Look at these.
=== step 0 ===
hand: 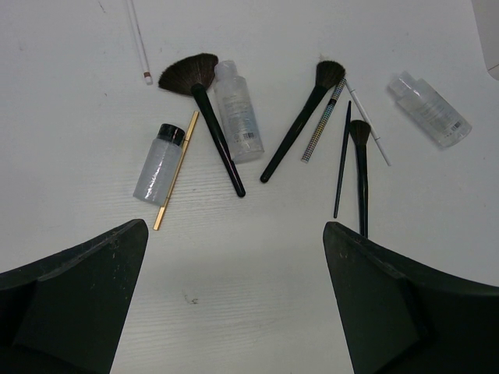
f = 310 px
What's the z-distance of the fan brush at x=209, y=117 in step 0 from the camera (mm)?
approx. 368 millimetres
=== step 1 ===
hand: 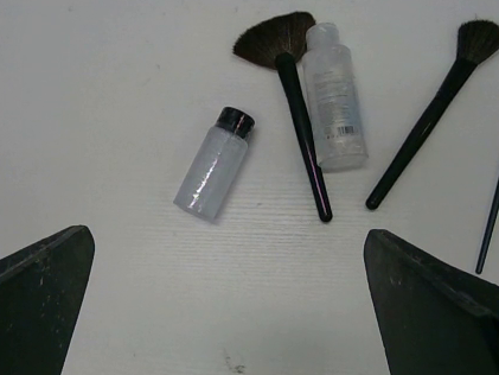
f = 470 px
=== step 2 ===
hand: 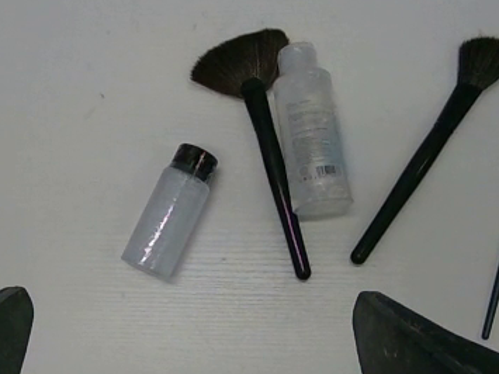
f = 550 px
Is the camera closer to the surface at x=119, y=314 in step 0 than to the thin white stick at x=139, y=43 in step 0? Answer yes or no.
yes
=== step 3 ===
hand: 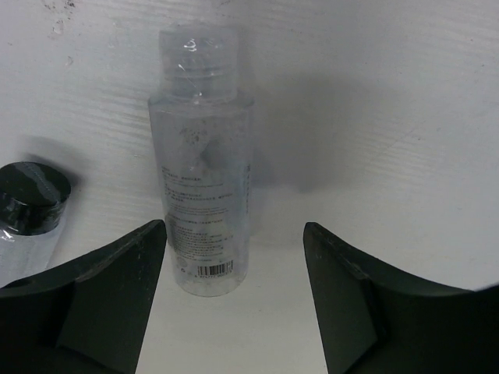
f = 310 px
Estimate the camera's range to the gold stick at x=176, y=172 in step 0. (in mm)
approx. 352 millimetres
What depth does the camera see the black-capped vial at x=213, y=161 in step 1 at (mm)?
approx. 363 millimetres
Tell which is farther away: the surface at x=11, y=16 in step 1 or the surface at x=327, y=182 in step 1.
the surface at x=11, y=16 in step 1
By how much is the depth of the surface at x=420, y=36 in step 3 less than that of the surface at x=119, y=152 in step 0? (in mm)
233 millimetres
